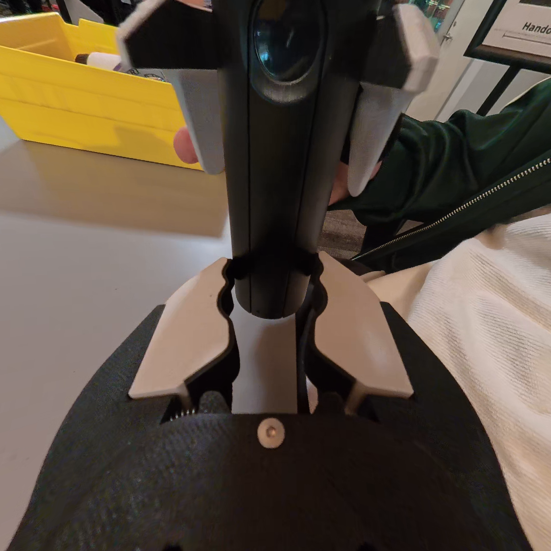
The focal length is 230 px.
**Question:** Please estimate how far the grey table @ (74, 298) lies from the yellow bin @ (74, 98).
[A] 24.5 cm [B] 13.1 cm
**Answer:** [A] 24.5 cm

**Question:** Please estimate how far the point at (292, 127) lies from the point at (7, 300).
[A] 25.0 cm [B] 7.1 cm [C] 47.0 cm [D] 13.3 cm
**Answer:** [A] 25.0 cm

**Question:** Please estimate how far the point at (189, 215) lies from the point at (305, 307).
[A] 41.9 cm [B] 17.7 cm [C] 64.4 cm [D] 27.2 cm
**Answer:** [B] 17.7 cm

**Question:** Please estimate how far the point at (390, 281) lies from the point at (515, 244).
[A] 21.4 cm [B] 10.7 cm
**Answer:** [B] 10.7 cm

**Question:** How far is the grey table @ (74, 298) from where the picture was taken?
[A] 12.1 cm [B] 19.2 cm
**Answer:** [B] 19.2 cm

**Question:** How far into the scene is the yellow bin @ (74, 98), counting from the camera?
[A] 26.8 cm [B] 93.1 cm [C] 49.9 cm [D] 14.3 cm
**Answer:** [A] 26.8 cm

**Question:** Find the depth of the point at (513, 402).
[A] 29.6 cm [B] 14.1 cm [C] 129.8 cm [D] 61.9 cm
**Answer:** [B] 14.1 cm

